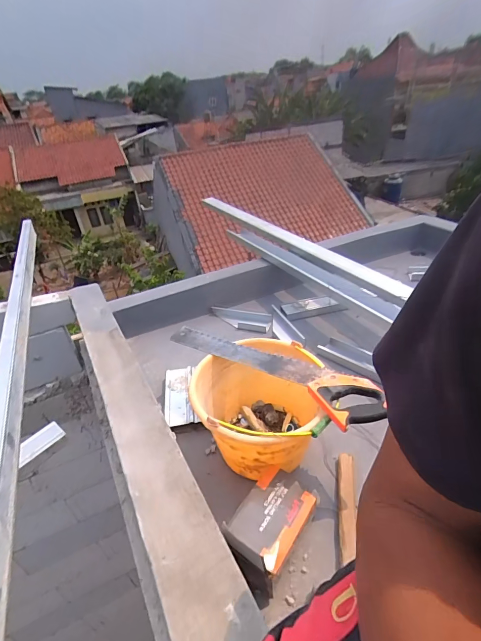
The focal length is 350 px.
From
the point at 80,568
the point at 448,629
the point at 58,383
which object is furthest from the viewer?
the point at 80,568

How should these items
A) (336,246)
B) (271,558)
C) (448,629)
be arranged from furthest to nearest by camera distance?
(336,246) → (271,558) → (448,629)

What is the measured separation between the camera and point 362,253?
166.2cm

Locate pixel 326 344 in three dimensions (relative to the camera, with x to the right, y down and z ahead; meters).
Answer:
(0.289, 0.079, 1.158)

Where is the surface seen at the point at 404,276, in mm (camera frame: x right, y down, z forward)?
(744, -197, 1561)

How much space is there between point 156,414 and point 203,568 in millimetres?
300

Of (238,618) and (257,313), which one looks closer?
(238,618)

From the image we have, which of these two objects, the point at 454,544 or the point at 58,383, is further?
the point at 58,383

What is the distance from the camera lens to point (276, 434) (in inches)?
24.81

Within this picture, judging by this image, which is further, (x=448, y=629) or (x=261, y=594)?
(x=261, y=594)

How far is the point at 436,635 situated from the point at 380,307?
0.93 m

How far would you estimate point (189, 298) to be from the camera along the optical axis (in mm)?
1382

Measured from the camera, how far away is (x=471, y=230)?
20.5cm

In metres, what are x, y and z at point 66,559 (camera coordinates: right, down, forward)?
(-0.899, 1.238, 1.810)

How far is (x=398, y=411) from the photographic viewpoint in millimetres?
244

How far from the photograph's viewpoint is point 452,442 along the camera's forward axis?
199mm

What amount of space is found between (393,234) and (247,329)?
2.967 feet

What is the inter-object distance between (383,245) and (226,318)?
88.6 cm

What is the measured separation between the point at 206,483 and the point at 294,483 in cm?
23.4

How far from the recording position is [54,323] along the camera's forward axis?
119.7 centimetres

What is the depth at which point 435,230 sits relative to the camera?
66.75 inches

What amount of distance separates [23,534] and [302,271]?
1699mm

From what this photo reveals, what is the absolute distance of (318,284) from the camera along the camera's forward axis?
1.21 metres
